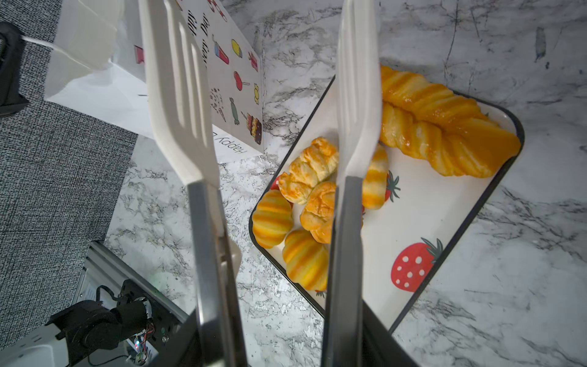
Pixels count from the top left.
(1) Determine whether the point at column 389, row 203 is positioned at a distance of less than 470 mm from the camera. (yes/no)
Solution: Yes
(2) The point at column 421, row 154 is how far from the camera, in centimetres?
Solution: 27.4 cm
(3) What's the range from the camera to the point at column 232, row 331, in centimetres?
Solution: 6.2 cm
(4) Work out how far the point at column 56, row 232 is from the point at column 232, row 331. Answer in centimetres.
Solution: 77.6 cm
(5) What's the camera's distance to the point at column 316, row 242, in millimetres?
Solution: 310 mm
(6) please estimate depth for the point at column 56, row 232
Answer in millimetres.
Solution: 548 mm
